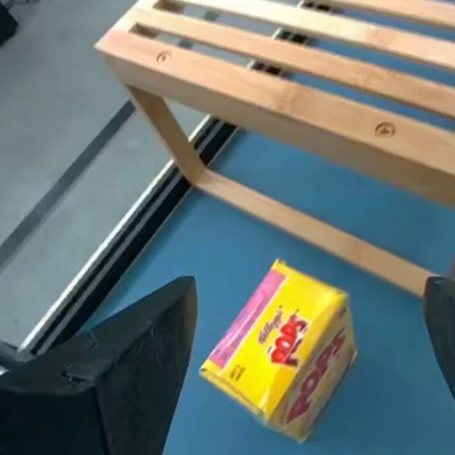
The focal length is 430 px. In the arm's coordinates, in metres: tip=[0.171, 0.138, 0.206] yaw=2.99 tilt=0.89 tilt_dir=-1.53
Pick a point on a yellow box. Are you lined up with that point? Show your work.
Yellow box: pixel (282, 351)
Spot straight below the gripper: (362, 403)
Error right in the picture: about -0.028 m
Error up in the picture: about 0.008 m
Picture right, in the arm's axes = (cos(yaw), sin(yaw)) = (cos(2.99), sin(2.99)) = (-0.989, 0.151)
Picture up, in the arm's axes = (-sin(yaw), cos(yaw)) = (-0.151, -0.989)
Move = error right * picture right + error up * picture up = -0.028 * (-0.989, 0.151) + 0.008 * (-0.151, -0.989) = (0.026, -0.012) m
Target = tip + move = (0.171, 0.138) + (0.026, -0.012) = (0.197, 0.126) m
Length of the move = sqrt(0.026^2 + (-0.012)^2) = 0.029 m
Lined up (within 0.02 m)? 0.029 >= 0.02, so no
